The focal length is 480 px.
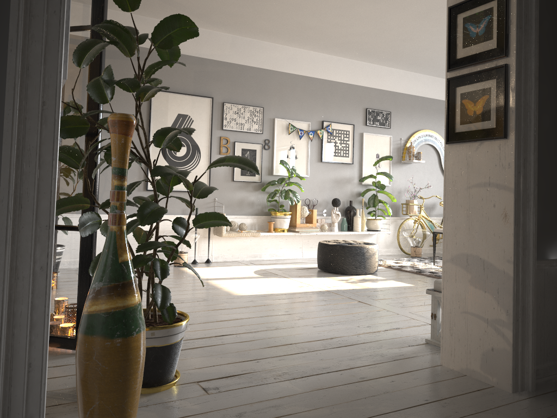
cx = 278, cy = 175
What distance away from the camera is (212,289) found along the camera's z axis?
4413 mm

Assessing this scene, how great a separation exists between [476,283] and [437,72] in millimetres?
6193

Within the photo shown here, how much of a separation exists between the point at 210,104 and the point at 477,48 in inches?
166

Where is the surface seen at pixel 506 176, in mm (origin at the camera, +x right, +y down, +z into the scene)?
(1083, 0, 2283)

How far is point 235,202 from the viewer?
639cm

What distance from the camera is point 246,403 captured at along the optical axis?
202cm

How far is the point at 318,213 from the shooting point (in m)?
6.78

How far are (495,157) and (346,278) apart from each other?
3129mm

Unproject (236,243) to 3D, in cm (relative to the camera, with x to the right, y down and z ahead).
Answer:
(-56, 89, 638)

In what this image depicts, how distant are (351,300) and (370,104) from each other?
414 centimetres

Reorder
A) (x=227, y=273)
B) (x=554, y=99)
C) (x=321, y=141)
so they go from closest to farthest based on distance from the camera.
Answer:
(x=554, y=99), (x=227, y=273), (x=321, y=141)

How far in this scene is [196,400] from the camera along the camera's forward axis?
2.02 meters

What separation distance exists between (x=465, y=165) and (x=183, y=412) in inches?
69.8

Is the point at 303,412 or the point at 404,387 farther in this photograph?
the point at 404,387

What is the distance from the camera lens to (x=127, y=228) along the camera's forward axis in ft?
7.41

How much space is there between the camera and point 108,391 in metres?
1.46

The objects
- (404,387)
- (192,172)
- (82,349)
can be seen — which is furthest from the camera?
(192,172)

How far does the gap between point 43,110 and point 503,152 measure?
1988 millimetres

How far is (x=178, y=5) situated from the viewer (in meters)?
5.48

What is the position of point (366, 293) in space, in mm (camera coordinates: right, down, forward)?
(810, 1084, 4439)

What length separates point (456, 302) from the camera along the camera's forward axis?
8.20ft

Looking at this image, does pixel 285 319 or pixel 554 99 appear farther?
pixel 285 319
